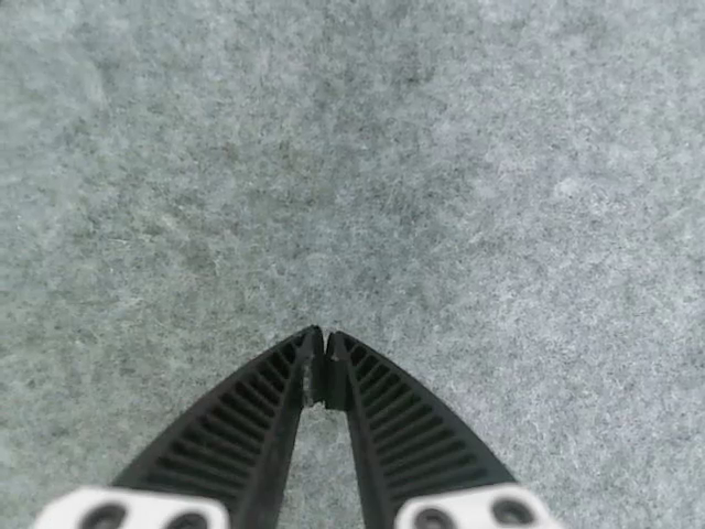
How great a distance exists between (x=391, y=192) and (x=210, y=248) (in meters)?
0.062

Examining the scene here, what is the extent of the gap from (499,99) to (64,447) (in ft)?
0.589

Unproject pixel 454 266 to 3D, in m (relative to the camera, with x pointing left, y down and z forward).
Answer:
(-0.031, 0.000, 0.169)

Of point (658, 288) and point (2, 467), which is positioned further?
point (658, 288)

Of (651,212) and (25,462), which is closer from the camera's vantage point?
(25,462)

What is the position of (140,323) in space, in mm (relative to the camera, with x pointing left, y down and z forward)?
(69, 18, 154)

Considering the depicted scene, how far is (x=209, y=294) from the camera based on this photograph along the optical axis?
157 millimetres

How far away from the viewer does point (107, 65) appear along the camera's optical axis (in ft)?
0.517

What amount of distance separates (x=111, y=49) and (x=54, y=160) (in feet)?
0.130

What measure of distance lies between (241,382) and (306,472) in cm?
6.4

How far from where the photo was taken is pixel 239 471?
0.281ft

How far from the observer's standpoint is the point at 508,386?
16.9 cm

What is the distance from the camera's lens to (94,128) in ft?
0.511

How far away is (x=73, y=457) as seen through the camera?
14.8cm

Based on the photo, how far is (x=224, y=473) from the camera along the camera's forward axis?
8.5 cm

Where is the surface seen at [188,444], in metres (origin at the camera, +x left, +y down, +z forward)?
(0.031, 0.032, 0.089)

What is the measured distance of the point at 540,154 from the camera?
0.177m

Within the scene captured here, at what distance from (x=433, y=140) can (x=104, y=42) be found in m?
0.111

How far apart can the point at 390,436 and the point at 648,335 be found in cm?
12.8

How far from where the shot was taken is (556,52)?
0.181 m

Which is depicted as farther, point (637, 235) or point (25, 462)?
point (637, 235)
